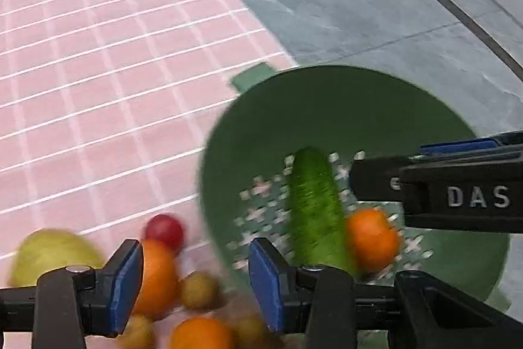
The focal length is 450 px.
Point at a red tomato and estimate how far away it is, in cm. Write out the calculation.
Pixel: (164, 230)
Edge pixels: (147, 223), (185, 240)
Apparent span = √((185 − 147)² + (240 − 223)²) = 42 px
True span ≈ 2.8 cm
Depth = focal length × true span ÷ apparent span = 450 × 2.8 ÷ 42 = 30.0 cm
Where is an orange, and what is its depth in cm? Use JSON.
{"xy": [374, 238], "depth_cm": 26.9}
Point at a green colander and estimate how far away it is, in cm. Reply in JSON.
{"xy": [253, 126], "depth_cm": 30.4}
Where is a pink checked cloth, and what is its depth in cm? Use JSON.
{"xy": [12, 41], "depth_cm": 45.7}
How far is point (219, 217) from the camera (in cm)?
27.1
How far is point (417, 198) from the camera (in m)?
0.130
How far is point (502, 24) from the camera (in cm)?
114.6
